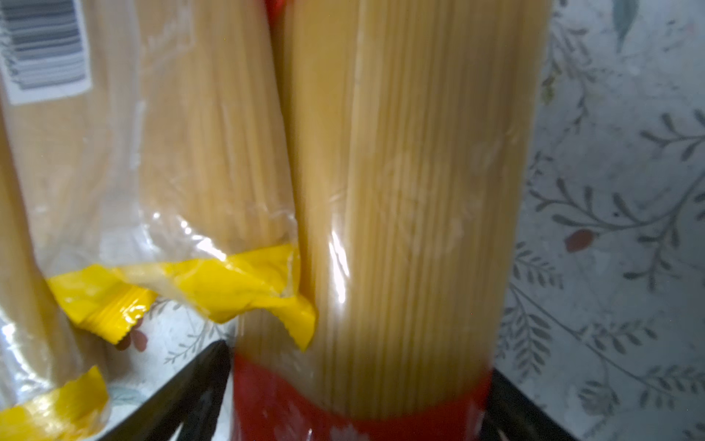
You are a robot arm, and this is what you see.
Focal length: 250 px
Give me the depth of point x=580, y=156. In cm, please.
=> 8.8
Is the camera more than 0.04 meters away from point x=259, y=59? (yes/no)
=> yes
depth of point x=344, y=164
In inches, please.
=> 2.4
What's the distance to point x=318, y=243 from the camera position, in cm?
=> 6.5
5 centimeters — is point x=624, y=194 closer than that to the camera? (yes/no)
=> no
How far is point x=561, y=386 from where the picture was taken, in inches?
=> 3.8
